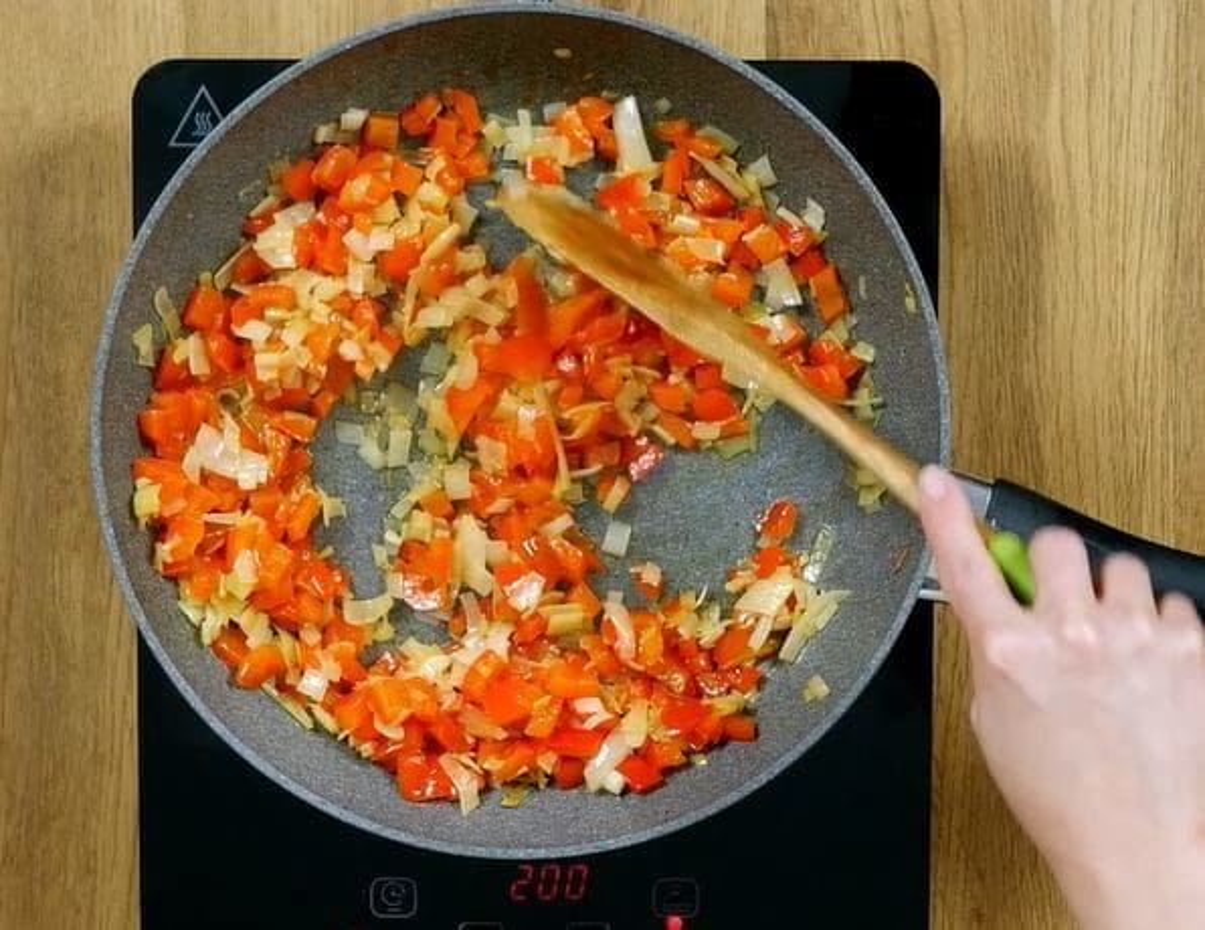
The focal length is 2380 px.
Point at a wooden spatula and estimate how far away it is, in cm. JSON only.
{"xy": [696, 320], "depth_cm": 75.3}
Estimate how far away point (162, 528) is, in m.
0.78
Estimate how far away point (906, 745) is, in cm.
78.7
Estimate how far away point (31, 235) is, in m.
0.78
